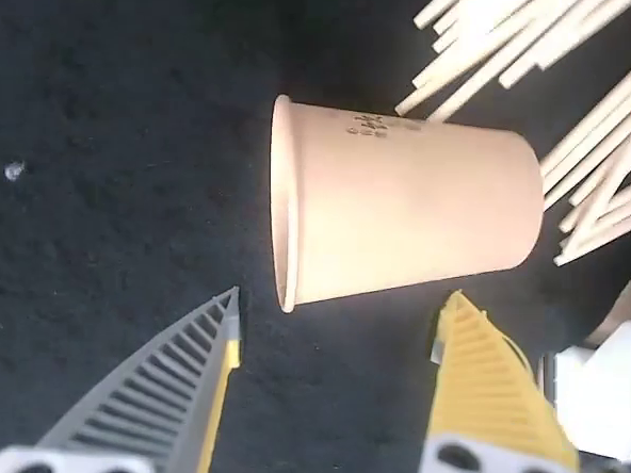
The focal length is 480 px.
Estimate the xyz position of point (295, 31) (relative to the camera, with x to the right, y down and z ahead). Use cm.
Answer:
(-0.8, -8.0, 18.8)

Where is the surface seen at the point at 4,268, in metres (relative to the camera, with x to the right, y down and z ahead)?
(-0.155, 0.016, 0.237)

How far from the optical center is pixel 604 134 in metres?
0.202

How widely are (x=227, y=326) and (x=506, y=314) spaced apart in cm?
17.0

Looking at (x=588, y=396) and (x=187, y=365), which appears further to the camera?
(x=588, y=396)

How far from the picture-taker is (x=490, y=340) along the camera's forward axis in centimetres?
11.0

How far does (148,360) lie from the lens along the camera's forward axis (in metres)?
0.097

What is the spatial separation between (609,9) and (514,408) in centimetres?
16.5

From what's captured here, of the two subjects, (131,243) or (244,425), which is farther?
(244,425)

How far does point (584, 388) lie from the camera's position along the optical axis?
0.818 ft

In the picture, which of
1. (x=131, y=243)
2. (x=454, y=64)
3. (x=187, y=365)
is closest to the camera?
(x=187, y=365)

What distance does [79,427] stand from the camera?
0.079m

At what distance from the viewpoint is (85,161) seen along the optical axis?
21.3 centimetres

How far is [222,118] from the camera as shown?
202mm

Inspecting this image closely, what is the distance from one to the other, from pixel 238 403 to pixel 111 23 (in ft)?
0.638

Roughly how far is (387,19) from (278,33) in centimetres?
4.2

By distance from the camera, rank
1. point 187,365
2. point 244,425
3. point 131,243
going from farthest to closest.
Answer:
point 244,425
point 131,243
point 187,365

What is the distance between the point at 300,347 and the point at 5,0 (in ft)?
0.655

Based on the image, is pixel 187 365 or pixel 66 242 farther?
pixel 66 242

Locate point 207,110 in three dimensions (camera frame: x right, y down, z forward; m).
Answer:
(-0.045, -0.053, 0.201)

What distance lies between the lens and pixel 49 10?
0.189 m

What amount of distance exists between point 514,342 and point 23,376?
0.261 metres

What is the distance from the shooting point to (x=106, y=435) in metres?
0.079
